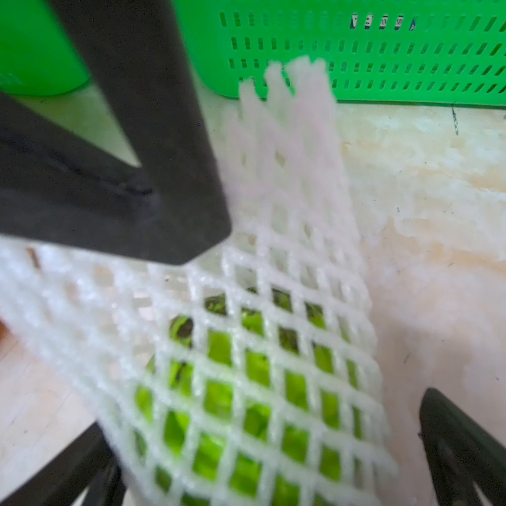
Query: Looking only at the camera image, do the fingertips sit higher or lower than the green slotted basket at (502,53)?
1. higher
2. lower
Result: 2. lower
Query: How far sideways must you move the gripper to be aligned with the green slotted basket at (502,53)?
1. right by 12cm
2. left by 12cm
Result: 1. right by 12cm
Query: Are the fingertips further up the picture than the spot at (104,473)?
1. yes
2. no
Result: 1. yes
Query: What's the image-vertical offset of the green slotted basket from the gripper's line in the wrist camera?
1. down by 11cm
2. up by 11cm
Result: 2. up by 11cm
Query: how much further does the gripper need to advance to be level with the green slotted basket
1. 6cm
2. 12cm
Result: 2. 12cm
